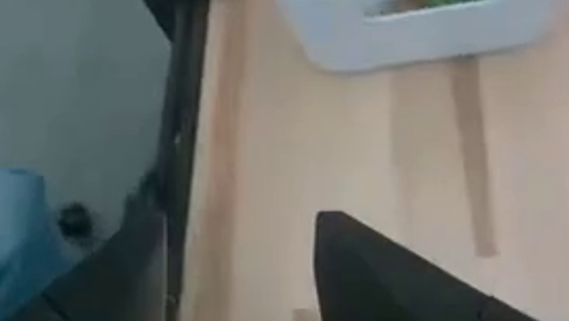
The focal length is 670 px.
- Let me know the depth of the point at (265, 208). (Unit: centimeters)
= 33.4
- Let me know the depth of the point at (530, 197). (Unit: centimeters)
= 31.5
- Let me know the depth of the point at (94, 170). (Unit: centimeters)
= 124.7
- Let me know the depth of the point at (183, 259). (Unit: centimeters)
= 33.1
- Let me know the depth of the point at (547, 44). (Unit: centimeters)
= 34.1
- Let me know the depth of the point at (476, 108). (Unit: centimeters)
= 33.5
